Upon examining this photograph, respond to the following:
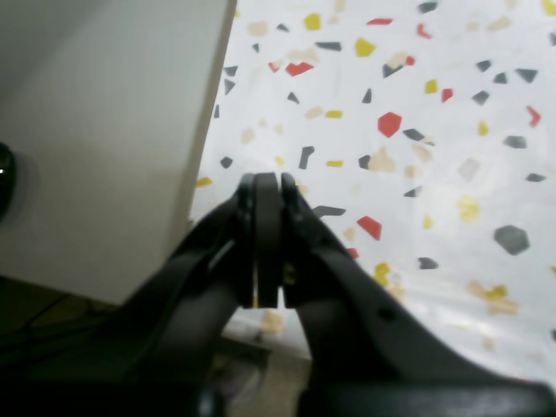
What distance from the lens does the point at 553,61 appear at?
0.562 ft

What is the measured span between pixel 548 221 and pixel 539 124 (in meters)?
0.051

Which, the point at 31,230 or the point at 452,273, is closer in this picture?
the point at 452,273

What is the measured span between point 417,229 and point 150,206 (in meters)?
0.165

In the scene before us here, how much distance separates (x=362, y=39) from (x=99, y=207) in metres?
0.205

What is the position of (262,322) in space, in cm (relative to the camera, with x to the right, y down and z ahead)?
(-0.8, 5.8, 16.0)

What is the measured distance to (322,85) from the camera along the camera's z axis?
19.5cm

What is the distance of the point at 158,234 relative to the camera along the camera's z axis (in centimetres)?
20.3

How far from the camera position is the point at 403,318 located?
0.213ft

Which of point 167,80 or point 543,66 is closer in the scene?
point 543,66

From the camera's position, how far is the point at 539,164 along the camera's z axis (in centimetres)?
16.5

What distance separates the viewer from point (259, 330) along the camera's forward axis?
15.9 cm

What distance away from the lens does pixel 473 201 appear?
168 mm

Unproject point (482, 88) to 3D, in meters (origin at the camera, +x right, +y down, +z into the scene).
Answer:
(0.111, -0.066, 0.177)

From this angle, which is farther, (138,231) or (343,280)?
(138,231)

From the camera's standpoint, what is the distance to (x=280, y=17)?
203 mm

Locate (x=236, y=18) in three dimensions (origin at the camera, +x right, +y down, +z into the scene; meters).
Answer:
(-0.027, -0.123, 0.203)

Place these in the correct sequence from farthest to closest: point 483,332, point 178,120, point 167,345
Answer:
1. point 178,120
2. point 483,332
3. point 167,345

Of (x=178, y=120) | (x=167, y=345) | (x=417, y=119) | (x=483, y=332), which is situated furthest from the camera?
(x=178, y=120)

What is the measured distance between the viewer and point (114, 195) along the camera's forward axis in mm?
215

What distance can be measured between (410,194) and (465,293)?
57 millimetres

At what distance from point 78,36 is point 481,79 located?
287 mm

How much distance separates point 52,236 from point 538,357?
0.977 feet
